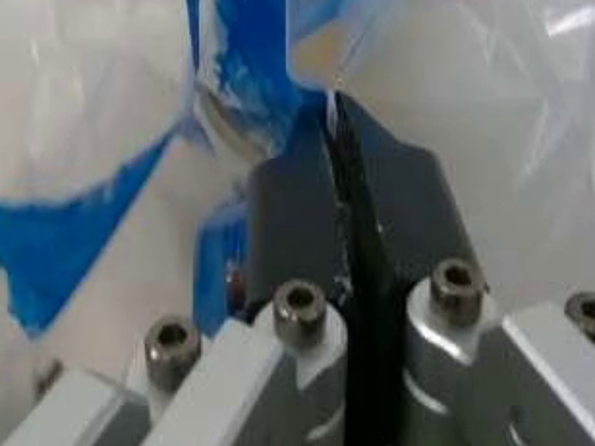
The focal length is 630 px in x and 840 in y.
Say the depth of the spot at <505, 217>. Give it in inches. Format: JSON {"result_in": 13.9}
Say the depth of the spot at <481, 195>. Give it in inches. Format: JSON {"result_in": 13.9}
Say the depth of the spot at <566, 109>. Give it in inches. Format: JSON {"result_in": 12.6}
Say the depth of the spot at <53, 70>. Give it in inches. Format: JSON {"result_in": 19.1}
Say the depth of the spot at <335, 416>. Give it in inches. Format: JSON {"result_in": 3.4}
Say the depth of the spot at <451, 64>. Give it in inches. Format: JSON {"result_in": 13.1}
